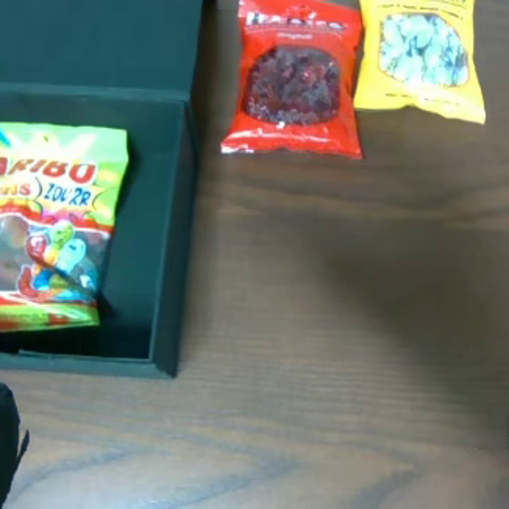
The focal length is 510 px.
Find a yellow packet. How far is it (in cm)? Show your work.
Position in the image: (419, 0)
Edges: (366, 42), (474, 43)
Apparent size = √((474 − 366)² + (43 − 42)²) = 108 px
Physical size ≈ 9.7 cm
Depth = focal length × physical size / apparent size = 510 × 9.7 / 108 = 45.8 cm
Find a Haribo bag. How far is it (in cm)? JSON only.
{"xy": [16, 278], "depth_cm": 34.9}
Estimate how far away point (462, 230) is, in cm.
40.4
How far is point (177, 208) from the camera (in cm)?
33.8
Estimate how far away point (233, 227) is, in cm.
40.3
